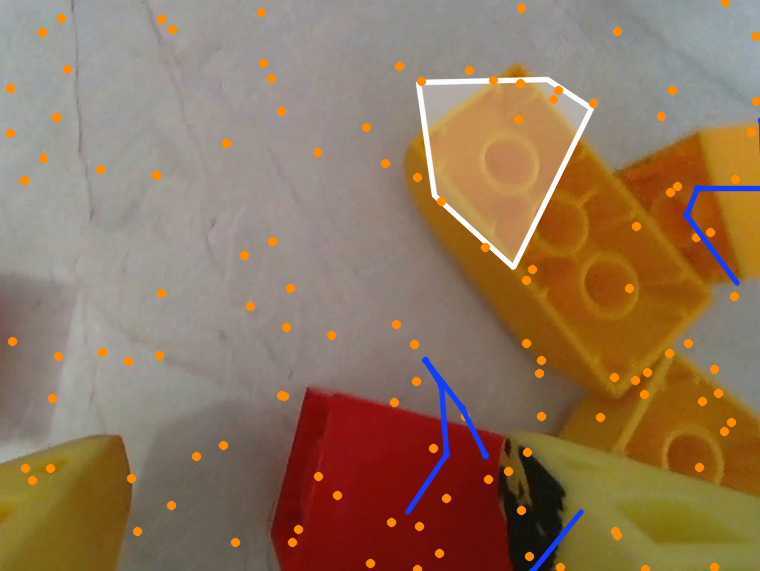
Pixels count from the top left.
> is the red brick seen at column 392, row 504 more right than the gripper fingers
yes
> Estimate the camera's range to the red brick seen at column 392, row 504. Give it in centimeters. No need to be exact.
about 9 cm
